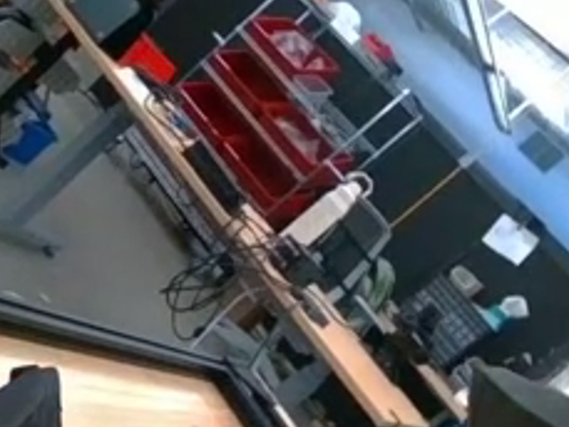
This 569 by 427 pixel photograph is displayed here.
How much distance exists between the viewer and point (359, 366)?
2.694 meters

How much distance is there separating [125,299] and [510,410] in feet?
13.692

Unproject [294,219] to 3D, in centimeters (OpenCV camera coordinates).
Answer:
(2.9, 2.9, 324.9)

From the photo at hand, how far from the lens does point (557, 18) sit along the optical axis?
15.691 ft

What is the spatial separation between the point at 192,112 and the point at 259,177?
39.6cm

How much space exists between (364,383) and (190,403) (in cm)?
187.8

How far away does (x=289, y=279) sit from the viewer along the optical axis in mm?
2757

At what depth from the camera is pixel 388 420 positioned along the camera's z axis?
2450 mm

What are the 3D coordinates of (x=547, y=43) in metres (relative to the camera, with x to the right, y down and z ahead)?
(1.490, -0.966, 4.872)

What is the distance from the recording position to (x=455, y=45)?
515.9 centimetres

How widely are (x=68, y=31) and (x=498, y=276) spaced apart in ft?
9.241

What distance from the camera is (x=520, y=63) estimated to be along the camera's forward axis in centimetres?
500.2

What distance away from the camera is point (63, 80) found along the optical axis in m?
3.755

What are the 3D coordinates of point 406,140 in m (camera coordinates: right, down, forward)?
(0.715, -0.432, 5.004)

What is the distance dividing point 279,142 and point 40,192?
111.3 centimetres

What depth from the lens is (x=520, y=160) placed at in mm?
5022

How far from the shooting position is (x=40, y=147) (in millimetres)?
4012
